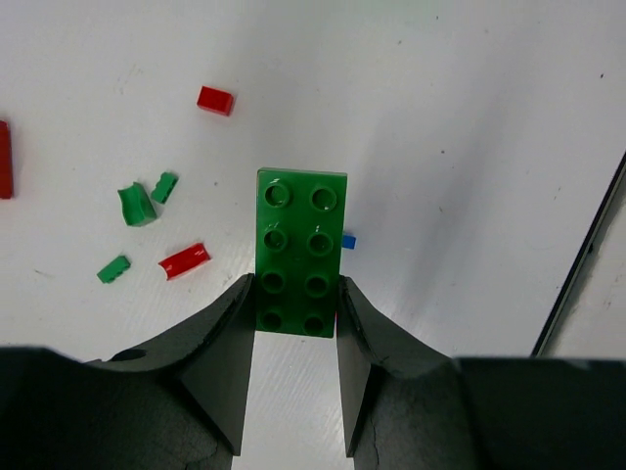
The depth of the spot at (617, 327) is 28.5 cm.
The spot at (541, 347) appears at a camera distance of 29.5 cm.
Of the pair the spot at (143, 124) and the spot at (182, 441), the one farther out is the spot at (143, 124).
Between the spot at (17, 247) and the spot at (166, 343), the one that comes first in depth is the spot at (166, 343).
The vector from the spot at (143, 124) to the spot at (617, 327) has a length of 40.2 cm.
In camera coordinates, the spot at (458, 270) has a depth of 29.8 cm.
The spot at (541, 347) and the spot at (458, 270) sit about 8.8 cm from each other.
